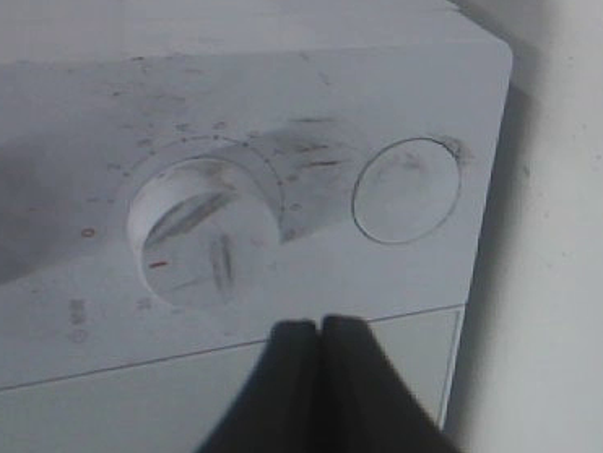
(1) Using depth, how far is the spot at pixel 438,156 from the spot at pixel 207,218?
[A] 4 cm
[B] 1 cm
[C] 2 cm
[D] 7 cm
Solution: D
(2) Using depth, how far is the spot at pixel 585,265 from the spot at pixel 438,223?
[A] 2 cm
[B] 8 cm
[C] 16 cm
[D] 4 cm
Solution: D
(3) Using depth, how far is the spot at pixel 121,237 from the spot at pixel 426,65?
[A] 9 cm
[B] 20 cm
Solution: A
(4) ok so the spot at pixel 387,413 and the spot at pixel 207,218, which one is further away from the camera in this shot
[A] the spot at pixel 387,413
[B] the spot at pixel 207,218
Solution: B
(5) The spot at pixel 426,65 is how far from the camera?
[A] 22 cm
[B] 5 cm
[C] 45 cm
[D] 11 cm
Solution: A
(6) Camera distance of the spot at pixel 585,265?
[A] 50 cm
[B] 24 cm
[C] 104 cm
Solution: B
(7) How far does the camera sit from the spot at pixel 438,156?
[A] 52 cm
[B] 24 cm
Solution: B
